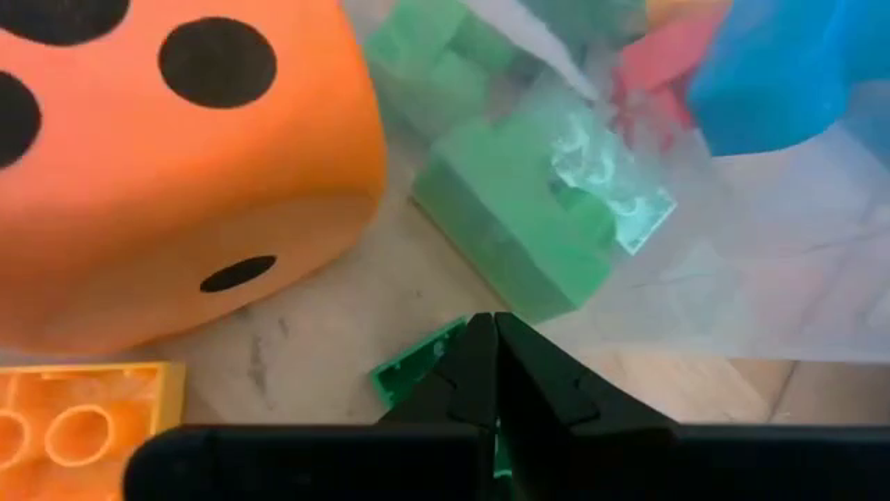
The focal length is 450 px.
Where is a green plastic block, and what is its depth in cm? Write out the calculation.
Position in the image: (530, 227)
Endpoints: (450, 133), (591, 294)
Span in the image = sqrt((591 - 450)**2 + (294 - 133)**2) = 214 px
Real span ~ 6.5 cm
Depth = focal length * real span / span in the image = 450 * 6.5 / 214 = 13.7 cm
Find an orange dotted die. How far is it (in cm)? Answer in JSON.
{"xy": [192, 162], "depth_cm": 6.6}
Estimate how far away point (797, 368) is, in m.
0.192
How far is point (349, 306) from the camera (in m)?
0.144
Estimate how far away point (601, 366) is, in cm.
16.5
